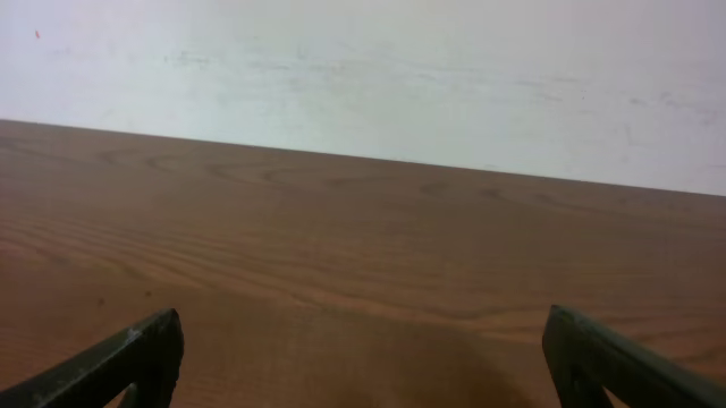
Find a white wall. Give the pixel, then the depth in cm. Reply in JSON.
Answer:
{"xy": [363, 68], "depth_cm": 55.0}

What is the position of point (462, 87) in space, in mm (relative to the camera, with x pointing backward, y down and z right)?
(-536, -167, 150)

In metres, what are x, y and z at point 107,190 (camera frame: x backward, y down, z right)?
(-0.496, -0.016, -0.343)

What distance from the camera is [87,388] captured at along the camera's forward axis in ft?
0.209

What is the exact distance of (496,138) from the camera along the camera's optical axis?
561 mm

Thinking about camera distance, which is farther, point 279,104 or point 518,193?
point 279,104

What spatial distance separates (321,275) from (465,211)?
0.732ft

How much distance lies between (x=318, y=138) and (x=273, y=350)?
0.400 metres

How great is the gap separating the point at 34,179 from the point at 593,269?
73.0 cm

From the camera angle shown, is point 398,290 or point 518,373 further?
point 398,290

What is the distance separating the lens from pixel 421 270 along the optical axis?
380mm

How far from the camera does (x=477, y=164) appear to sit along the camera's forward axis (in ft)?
1.926

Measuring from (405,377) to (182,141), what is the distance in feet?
1.904

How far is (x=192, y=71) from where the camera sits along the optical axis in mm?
607

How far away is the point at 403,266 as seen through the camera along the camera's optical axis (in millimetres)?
384

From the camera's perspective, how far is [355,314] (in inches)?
12.76

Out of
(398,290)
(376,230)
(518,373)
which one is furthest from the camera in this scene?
(376,230)

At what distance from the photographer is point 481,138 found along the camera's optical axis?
0.566 m
